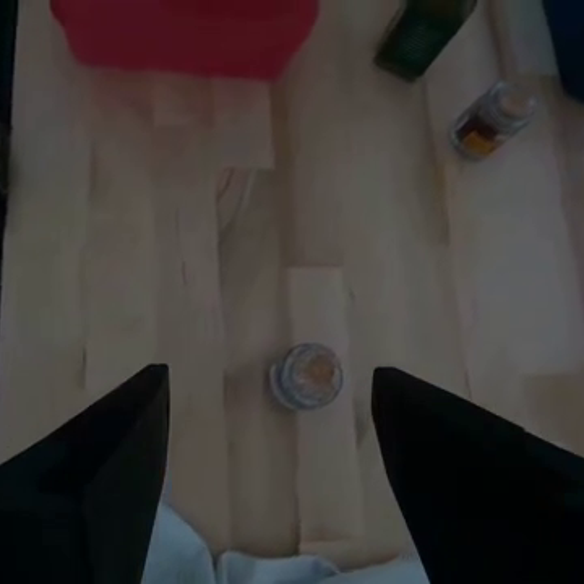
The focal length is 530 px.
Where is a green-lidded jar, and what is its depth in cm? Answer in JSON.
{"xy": [427, 25], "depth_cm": 38.7}
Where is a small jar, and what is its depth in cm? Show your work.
Location: (500, 114)
Endpoints: (476, 100), (508, 137)
Apparent span = sqrt((508 - 476)^2 + (137 - 100)^2) = 49 px
Physical span: about 3.7 cm
Distance = focal length * physical span / apparent span = 530 * 3.7 / 49 = 40.0 cm
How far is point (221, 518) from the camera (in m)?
0.342
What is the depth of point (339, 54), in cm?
44.2
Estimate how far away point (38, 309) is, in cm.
35.4
